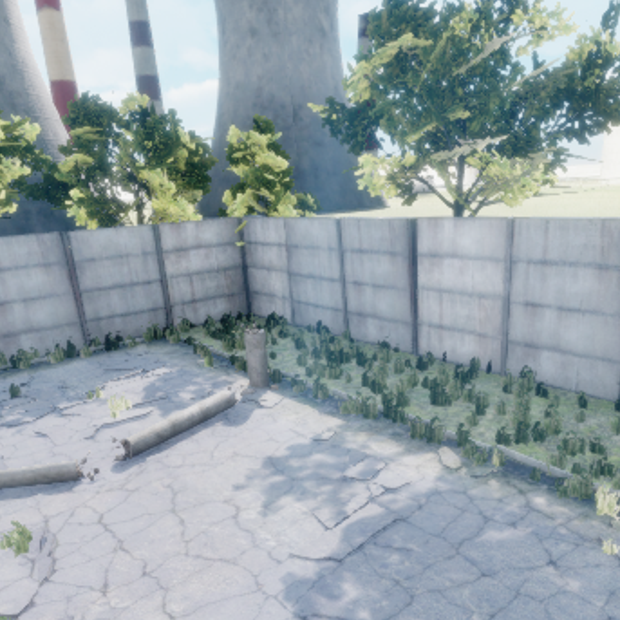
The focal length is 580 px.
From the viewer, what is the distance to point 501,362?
13.9 metres

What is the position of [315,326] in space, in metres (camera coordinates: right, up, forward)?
(0.23, -0.65, 19.80)

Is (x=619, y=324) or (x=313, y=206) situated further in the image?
(x=313, y=206)

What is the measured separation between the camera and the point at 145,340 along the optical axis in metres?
19.9

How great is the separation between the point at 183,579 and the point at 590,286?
9.75 metres

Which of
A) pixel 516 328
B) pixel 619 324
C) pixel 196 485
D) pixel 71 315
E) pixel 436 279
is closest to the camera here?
pixel 196 485

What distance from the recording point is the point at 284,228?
2002 centimetres

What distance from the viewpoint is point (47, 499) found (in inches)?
371

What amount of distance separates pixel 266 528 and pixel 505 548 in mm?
3337

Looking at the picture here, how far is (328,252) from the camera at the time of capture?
60.5 ft

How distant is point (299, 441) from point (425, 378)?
12.8 ft

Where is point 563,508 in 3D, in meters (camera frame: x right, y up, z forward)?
(3.73, -2.92, 8.02)

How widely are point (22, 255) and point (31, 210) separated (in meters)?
62.8

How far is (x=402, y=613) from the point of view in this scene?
20.2 feet

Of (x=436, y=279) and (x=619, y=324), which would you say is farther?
(x=436, y=279)

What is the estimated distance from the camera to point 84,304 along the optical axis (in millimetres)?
19157

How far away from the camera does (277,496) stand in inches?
354

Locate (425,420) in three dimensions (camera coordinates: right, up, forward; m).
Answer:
(2.33, -2.23, 11.26)

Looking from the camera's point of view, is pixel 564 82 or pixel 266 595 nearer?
pixel 266 595

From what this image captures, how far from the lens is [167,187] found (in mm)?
23347

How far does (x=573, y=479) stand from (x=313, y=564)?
4150 millimetres

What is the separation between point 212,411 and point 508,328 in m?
7.19

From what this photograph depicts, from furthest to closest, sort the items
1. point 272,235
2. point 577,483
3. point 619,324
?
point 272,235
point 619,324
point 577,483
